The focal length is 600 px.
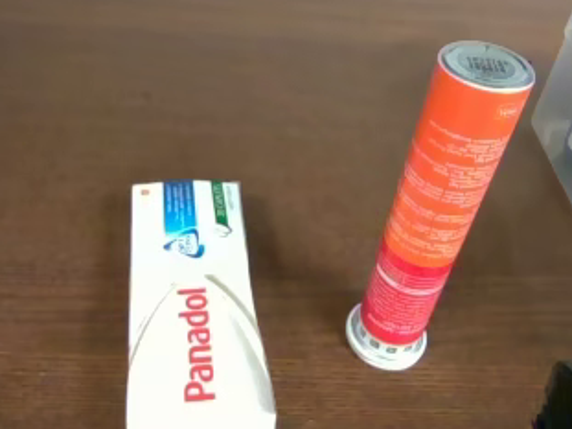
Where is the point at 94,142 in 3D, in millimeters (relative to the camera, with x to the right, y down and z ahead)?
(-111, -42, 341)

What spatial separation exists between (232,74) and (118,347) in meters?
0.222

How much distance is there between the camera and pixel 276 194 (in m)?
0.326

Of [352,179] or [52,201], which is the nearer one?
[52,201]

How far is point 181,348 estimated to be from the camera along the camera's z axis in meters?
0.218

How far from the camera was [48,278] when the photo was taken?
0.880ft

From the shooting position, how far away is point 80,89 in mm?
377

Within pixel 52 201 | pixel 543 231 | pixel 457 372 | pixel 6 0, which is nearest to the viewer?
pixel 457 372

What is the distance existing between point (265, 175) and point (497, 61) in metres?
0.179

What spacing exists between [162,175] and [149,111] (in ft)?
0.202

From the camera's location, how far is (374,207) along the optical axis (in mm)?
327

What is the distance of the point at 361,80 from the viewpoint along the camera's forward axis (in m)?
0.422

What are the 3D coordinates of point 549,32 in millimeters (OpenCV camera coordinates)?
(224, -156, 511)

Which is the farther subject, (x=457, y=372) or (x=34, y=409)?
(x=457, y=372)

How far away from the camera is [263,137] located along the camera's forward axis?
362 millimetres

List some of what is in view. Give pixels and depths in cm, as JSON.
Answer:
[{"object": "orange tube", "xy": [442, 196], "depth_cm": 19.1}, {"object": "white Panadol box", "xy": [197, 313], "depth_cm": 22.8}]

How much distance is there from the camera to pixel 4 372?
23.3 cm

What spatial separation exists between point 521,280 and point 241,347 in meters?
0.156
